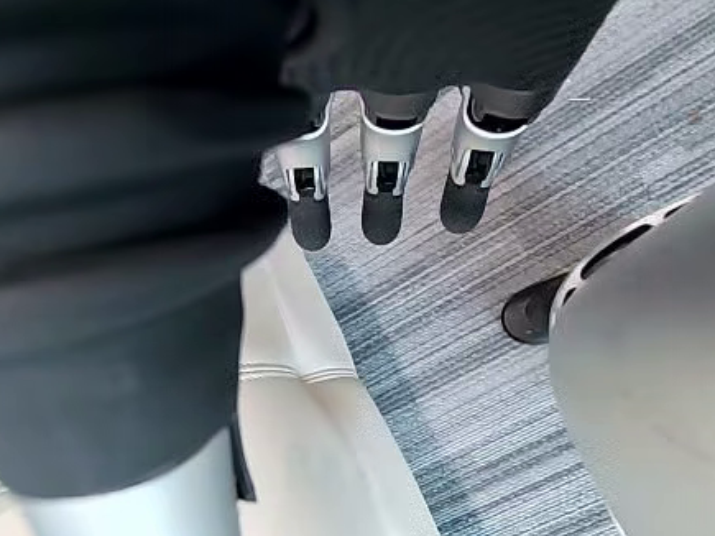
i need the depth for point (495, 475)
Options: 163.3 centimetres | 56.2 centimetres | 278.3 centimetres | 95.8 centimetres
-> 56.2 centimetres
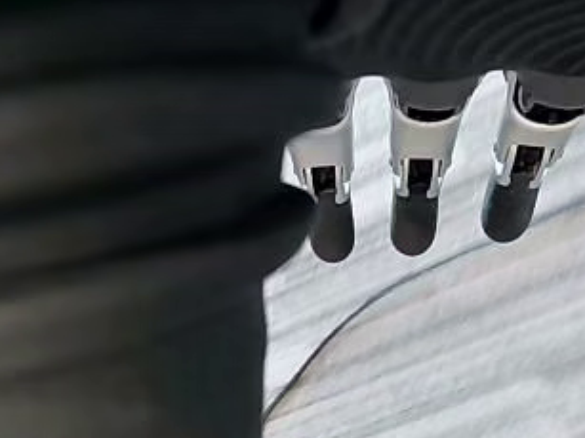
i need the depth for point (471, 263)
Options: 121.2 centimetres | 57.5 centimetres
-> 57.5 centimetres
